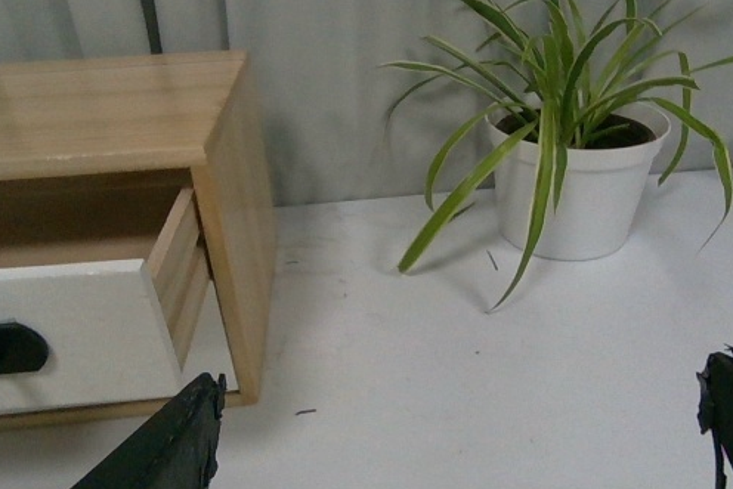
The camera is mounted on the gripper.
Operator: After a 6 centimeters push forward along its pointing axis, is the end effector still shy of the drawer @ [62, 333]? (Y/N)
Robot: Y
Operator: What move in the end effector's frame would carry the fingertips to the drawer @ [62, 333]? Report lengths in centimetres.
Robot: You'd move 16.3 centimeters to the left, 10.6 centimeters down and 14.3 centimeters forward.
